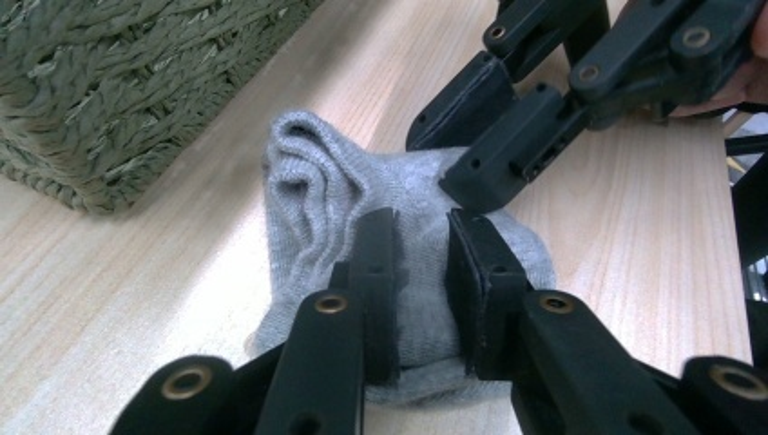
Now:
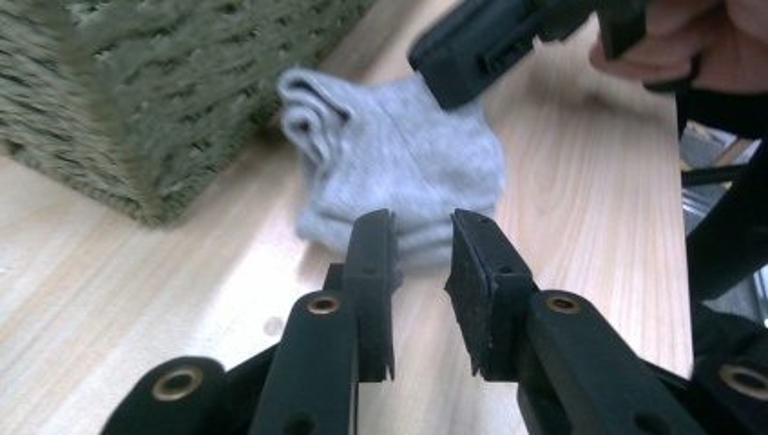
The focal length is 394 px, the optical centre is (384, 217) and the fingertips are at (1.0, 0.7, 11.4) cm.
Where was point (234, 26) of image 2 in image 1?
out of view
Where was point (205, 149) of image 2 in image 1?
[165, 117]
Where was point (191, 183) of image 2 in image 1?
[147, 161]
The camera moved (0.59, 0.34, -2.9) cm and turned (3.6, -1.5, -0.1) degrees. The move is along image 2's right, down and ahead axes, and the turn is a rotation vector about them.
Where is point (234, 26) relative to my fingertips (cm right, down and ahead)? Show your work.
Same point in image 1: out of view, so can't triangulate
Depth ≈ 12.8 cm
Right of the camera = (x − centre x) × depth ÷ focal length = (234 − 384) × 12.8 ÷ 394 = -4.9 cm
Down from the camera = (y − centre y) × depth ÷ focal length = (26 − 217) × 12.8 ÷ 394 = -6.2 cm
Offset = (right, down, depth) − fingertips = (-4.9, -6.2, 12.8) − (1.0, 0.7, 11.4) = (-5.9, -6.9, 1.4) cm
Between the fingers? no
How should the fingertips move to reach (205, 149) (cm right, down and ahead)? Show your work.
Same point in image 1: (165, 117)
Lens distortion: small
With the camera's turn undone = (165, 117) rotated by (-3.6, 1.5, 0.1) degrees = (181, 144)
Parallax in x = 181 − 205 = -24 px
Pixels from centre = 181 − 384 = -203 px
Depth = (focal length × move right − pixels from centre × move ahead) ÷ parallax = (394 × 0.59 − (-203) × (-2.9)) ÷ (-24) = (232.46 − 588.7) ÷ (-24) = -356.24 ÷ (-24) = 14.8 cm
Right of the camera = (x − centre x) × depth ÷ focal length = (205 − 384) × 14.8 ÷ 394 = -6.7 cm
Down from the camera = (y − centre y) × depth ÷ focal length = (149 − 217) × 14.8 ÷ 394 = -2.6 cm
Offset = (right, down, depth) − fingertips = (-6.7, -2.6, 14.8) − (1.0, 0.7, 11.4) = (-7.7, -3.3, 3.4) cm
Between the fingers? no
